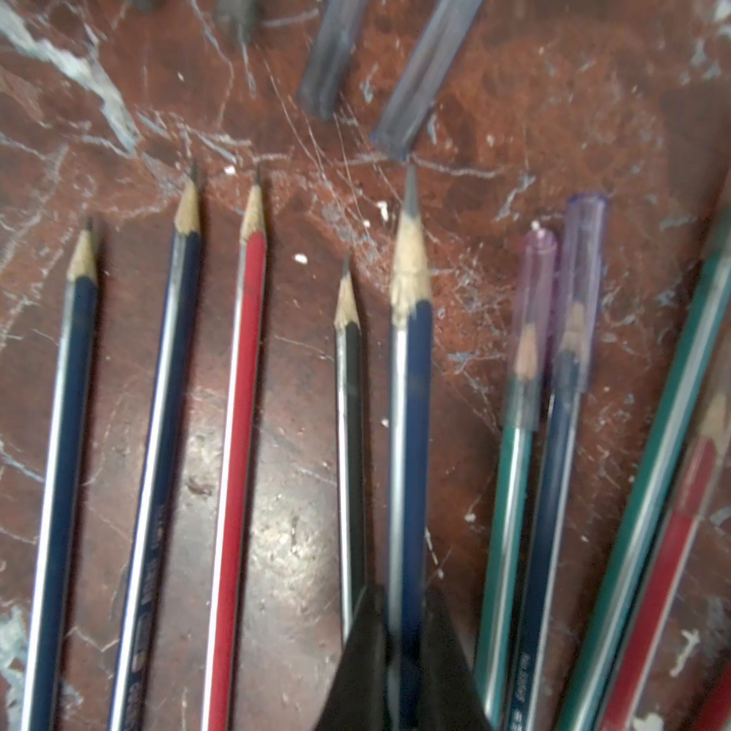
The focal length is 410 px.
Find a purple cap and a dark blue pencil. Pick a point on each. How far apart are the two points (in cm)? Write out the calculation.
Purple cap: pixel (540, 247), depth: about 10.4 cm
Dark blue pencil: pixel (580, 270), depth: about 10.2 cm
Offset in the image plane: about 1.1 cm
Depth offset = 10.4 - 10.2 = 0.2 cm
Total distance = sqrt(offset in the image plane^2 + depth offset^2) = sqrt(1.1^2 + 0.2^2) = 1.1 cm
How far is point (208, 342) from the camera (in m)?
0.115
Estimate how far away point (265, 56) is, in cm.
11.4
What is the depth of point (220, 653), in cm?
10.9
